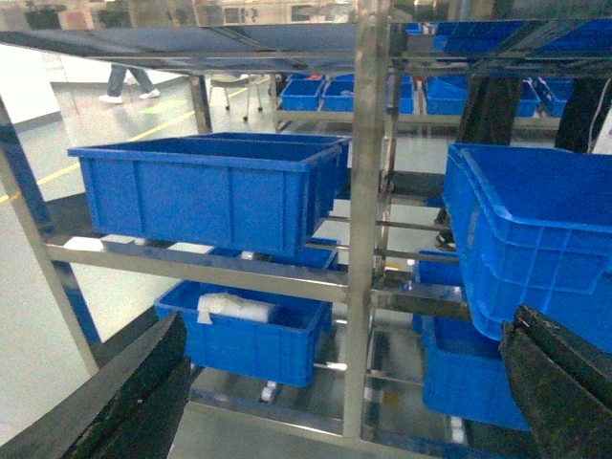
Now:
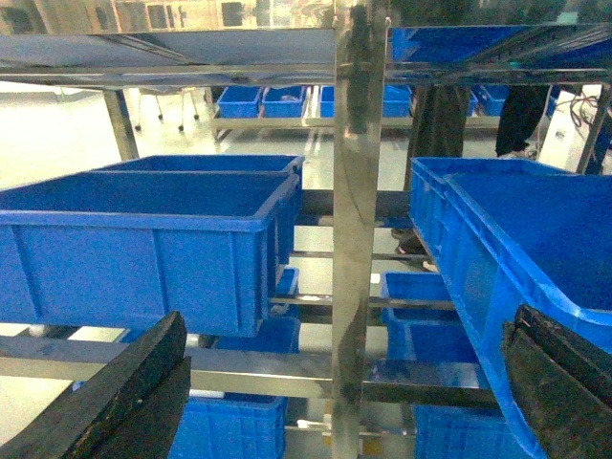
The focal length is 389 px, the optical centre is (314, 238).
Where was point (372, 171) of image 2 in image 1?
[379, 120]
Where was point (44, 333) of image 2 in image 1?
[145, 244]
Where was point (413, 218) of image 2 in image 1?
[444, 196]
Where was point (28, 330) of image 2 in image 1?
[134, 241]
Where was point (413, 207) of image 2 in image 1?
[445, 186]
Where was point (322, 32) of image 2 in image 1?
[351, 26]
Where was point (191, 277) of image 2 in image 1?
[252, 206]
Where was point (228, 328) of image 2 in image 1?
[275, 246]
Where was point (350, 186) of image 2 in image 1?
[364, 131]
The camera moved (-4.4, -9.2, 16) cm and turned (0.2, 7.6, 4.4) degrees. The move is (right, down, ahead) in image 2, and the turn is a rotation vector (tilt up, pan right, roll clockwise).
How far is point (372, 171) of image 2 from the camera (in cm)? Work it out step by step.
In image 1: (379, 120)
Lens distortion: small
Without the rotation = (379, 120) rotated by (-0.2, -7.6, -4.4) degrees = (318, 120)
Disparity in x = 318 − 372 = -54 px
Pixels from centre = 318 − 314 = 4 px
Depth = (focal length × move right − pixels from centre × move ahead) ÷ disparity = (389 × (-4.4) − 4 × 16) ÷ (-54) = (-1711.6 − 64) ÷ (-54) = -1775.6 ÷ (-54) = 32.9 cm
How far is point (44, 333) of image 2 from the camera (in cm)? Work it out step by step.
In image 1: (145, 244)
Lens distortion: small
Without the rotation = (145, 244) rotated by (-0.2, -7.6, -4.4) degrees = (81, 262)
Disparity in y = 262 − 333 = -71 px
Pixels from centre = 262 − 238 = 24 px
Depth = (focal length × move down − pixels from centre × move ahead) ÷ disparity = (389 × (-9.2) − 24 × 16) ÷ (-71) = (-3578.8 − 384) ÷ (-71) = -3962.8 ÷ (-71) = 55.8 cm
